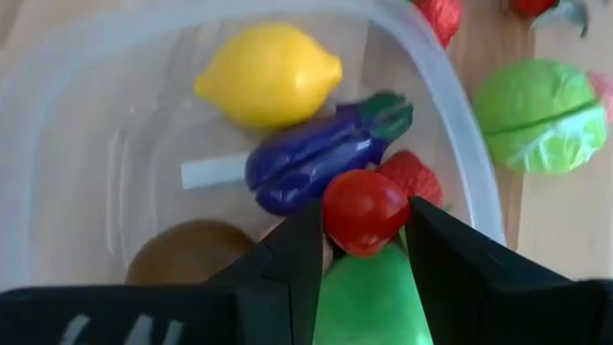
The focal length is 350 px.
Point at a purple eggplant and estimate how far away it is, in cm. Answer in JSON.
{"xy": [319, 157], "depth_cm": 12.9}
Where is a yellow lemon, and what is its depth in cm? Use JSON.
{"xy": [267, 74], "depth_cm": 13.2}
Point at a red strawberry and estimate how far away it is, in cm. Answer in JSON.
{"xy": [414, 176], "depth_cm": 12.8}
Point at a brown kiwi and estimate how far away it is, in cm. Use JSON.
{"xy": [190, 254], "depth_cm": 11.0}
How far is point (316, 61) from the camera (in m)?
0.134
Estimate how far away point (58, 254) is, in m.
0.153
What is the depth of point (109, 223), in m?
0.156
